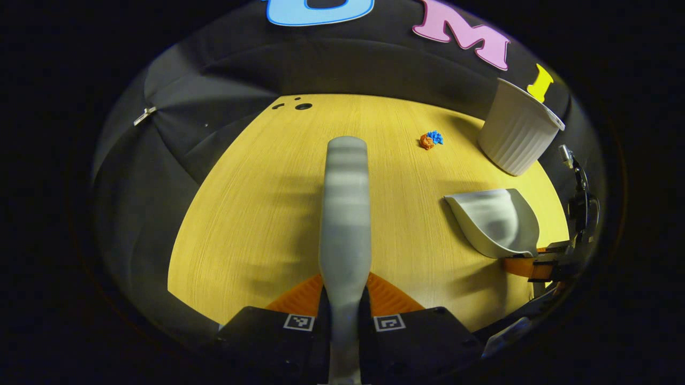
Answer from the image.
Relative to the camera, pixel 210,182 sits at a depth of 0.278 m.
Seen from the camera, pixel 309,237 lies at a depth of 0.221 m.
The distance between the lens and pixel 464,103 is 0.402 m.
Of pixel 286,303 and pixel 393,212, nearest the camera position is pixel 286,303.
The distance from the camera to pixel 313,231 is 0.225 m.
From where the picture was taken, pixel 390,136 is about 0.355 m away.
Measured point to point, pixel 309,237 and pixel 313,231 are 0.010 m apart.
